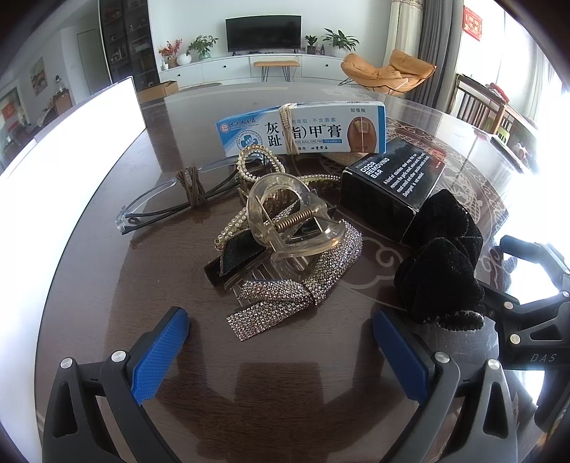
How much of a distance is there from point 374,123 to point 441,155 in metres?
0.19

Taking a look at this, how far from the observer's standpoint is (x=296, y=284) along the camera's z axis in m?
0.12

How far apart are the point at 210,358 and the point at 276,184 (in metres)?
0.10

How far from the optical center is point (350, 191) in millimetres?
164

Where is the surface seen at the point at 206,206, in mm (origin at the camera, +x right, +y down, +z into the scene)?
(-63, -36, 180)

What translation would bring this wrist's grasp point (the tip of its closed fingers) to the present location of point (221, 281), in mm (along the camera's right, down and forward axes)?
(-36, -13, 5)

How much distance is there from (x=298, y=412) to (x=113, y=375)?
9.3cm

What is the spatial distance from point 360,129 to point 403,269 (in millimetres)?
120

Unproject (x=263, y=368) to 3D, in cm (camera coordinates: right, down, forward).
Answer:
(-0.9, 6.8, 10.9)

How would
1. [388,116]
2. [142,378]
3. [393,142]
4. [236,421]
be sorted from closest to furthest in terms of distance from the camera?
1. [142,378]
2. [236,421]
3. [393,142]
4. [388,116]

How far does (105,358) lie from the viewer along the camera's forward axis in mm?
103

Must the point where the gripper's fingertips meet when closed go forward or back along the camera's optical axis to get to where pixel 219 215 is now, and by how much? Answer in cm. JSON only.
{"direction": "forward", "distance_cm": 4.3}

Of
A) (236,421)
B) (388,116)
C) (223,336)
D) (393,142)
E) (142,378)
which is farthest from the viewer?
(388,116)

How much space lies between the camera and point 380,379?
0.10 m

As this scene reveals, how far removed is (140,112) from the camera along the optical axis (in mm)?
264

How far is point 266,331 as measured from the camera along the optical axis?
122 millimetres

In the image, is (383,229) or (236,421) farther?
(383,229)

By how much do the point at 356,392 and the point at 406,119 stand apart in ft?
1.42

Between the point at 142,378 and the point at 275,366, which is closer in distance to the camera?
the point at 142,378

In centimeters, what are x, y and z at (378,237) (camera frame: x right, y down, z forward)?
(7.8, -0.8, 16.0)

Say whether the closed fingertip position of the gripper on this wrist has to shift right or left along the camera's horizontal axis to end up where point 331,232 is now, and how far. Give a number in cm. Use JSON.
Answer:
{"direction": "right", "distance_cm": 2.4}

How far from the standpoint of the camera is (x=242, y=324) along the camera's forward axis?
0.12 m

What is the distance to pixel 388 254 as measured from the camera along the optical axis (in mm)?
150

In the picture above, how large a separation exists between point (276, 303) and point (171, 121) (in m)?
0.37

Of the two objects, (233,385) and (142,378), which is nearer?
(142,378)

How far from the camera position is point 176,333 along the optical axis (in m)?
0.10

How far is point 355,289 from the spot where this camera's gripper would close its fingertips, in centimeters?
5.2
